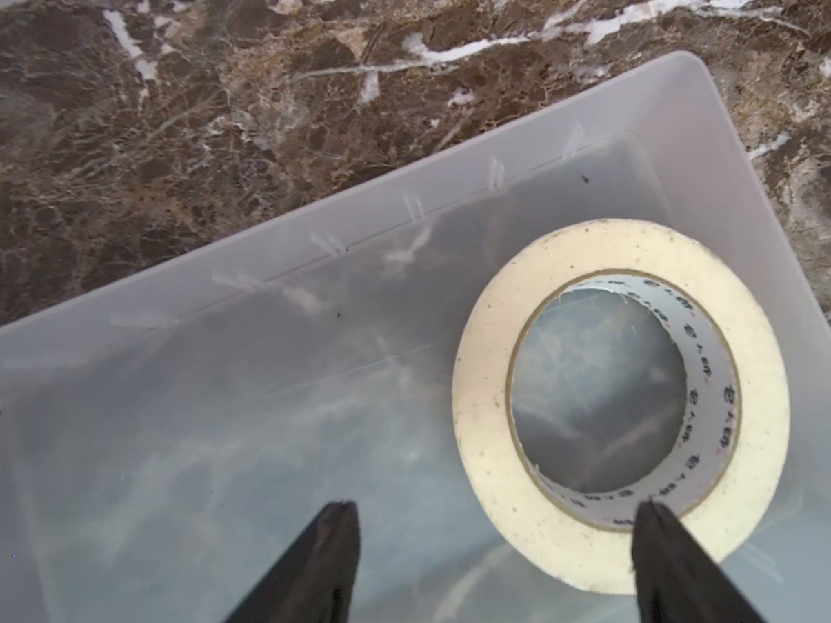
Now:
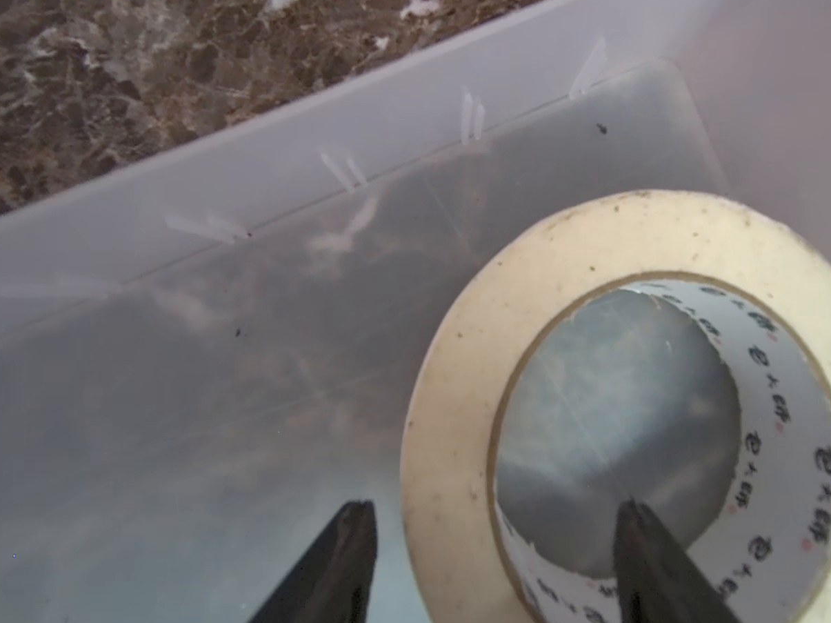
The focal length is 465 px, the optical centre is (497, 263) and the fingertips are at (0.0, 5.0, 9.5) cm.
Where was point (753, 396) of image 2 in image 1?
[691, 362]
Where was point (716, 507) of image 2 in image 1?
[670, 445]
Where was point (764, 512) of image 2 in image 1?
[697, 439]
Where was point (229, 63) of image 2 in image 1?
[334, 137]
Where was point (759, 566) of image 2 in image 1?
[690, 472]
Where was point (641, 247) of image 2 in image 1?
[602, 253]
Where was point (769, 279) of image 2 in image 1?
[686, 274]
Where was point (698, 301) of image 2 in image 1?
[647, 294]
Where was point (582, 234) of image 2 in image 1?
[565, 246]
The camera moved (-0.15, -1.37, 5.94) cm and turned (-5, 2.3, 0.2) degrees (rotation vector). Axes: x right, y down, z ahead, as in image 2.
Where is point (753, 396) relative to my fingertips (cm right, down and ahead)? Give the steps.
In image 1: (691, 362)
Lens distortion: small
Without the rotation = (691, 362) rotated by (5, -2.3, -0.2) degrees = (667, 318)
Disparity in x = 667 − 753 = -86 px
Pixels from centre = 667 − 497 = 170 px
Depth = (focal length × move right − pixels from centre × move ahead) / disparity = (465 × (-0.15) − 170 × 5.94) / (-86) = (-69.75 − 1009.8) / (-86) = -1079.55 / (-86) = 12.6 cm
Right of the camera ≈ 7.0 cm
Down from the camera ≈ 3.4 cm
From the fingertips = (right, down, depth) − fingertips = (7.0, 3.4, 12.6) − (0.0, 5.0, 9.5) = (7.0, -1.6, 3.1) cm
Would closing now pinch that exact spot? no
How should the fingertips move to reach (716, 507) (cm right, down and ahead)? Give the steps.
In image 1: (670, 445)
Lens distortion: small
Without the rotation = (670, 445) rotated by (5, -2.3, -0.2) degrees = (645, 397)
Disparity in y = 397 − 507 = -110 px
Pixels from centre = 397 − 263 = 134 px
Depth = (focal length × move down − pixels from centre × move ahead) / disparity = (465 × (-1.37) − 134 × 5.94) / (-110) = (-637.05 − 795.96) / (-110) = -1433.01 / (-110) = 13.0 cm
Right of the camera ≈ 6.1 cm
Down from the camera ≈ 6.4 cm
From the fingertips = (right, down, depth) − fingertips = (6.1, 6.4, 13.0) − (0.0, 5.0, 9.5) = (6.1, 1.4, 3.5) cm
Would closing now pinch that exact spot? no
